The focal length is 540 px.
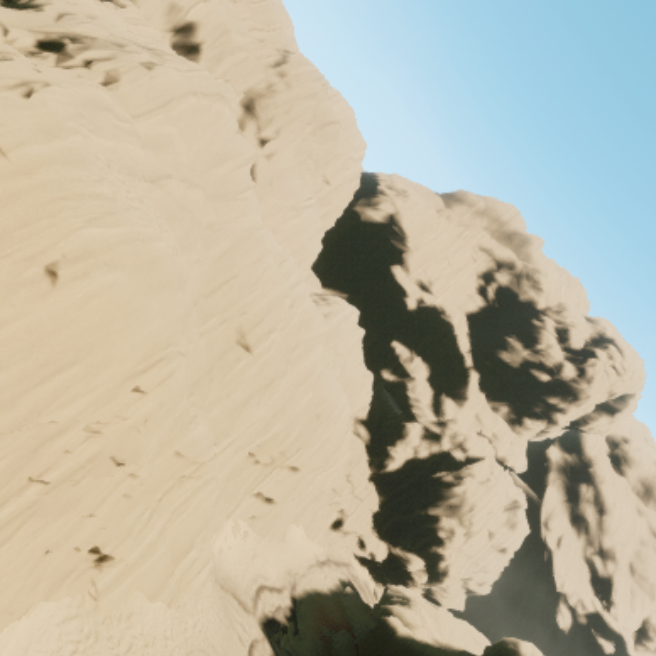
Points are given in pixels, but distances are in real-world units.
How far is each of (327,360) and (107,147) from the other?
2797cm

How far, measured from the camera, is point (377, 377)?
59.7 metres

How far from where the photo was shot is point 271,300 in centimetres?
3093

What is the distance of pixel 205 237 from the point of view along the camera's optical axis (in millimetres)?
24107

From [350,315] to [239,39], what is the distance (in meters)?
23.3

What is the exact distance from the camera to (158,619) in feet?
78.9

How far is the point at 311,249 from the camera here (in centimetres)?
4308

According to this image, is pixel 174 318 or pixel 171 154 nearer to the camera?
pixel 174 318

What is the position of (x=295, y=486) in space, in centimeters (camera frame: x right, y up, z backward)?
(-209, -1076, -3782)

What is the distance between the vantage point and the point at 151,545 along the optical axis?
922 inches

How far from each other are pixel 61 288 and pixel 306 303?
22749 mm

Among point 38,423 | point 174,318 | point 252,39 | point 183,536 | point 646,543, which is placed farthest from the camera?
point 646,543

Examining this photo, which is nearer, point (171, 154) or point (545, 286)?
point (171, 154)

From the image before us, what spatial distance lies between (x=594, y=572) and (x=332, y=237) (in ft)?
168

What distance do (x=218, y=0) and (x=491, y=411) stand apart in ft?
149

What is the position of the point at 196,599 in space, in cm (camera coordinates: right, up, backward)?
(-616, -1301, -2722)

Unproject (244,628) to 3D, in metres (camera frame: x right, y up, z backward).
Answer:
(-4.22, -15.61, -29.33)

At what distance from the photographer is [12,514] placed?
16.2 metres

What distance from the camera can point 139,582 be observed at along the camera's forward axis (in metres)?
23.6

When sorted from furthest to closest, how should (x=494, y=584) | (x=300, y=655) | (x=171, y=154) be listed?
(x=494, y=584) → (x=300, y=655) → (x=171, y=154)

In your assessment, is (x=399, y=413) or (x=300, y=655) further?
(x=399, y=413)

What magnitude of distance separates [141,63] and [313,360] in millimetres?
19374

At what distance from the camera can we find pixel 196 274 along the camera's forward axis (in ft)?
75.8
